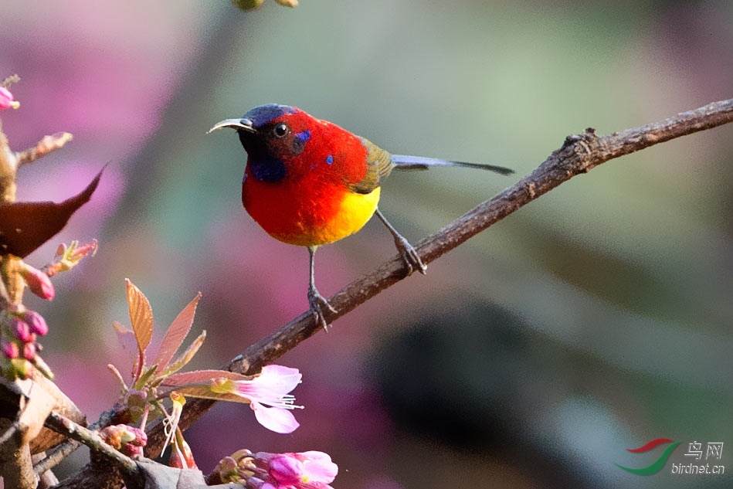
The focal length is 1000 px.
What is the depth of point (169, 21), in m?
0.340
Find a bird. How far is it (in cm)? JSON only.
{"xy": [318, 182], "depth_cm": 30.6}
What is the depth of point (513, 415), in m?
0.369
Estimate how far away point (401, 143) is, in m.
0.370
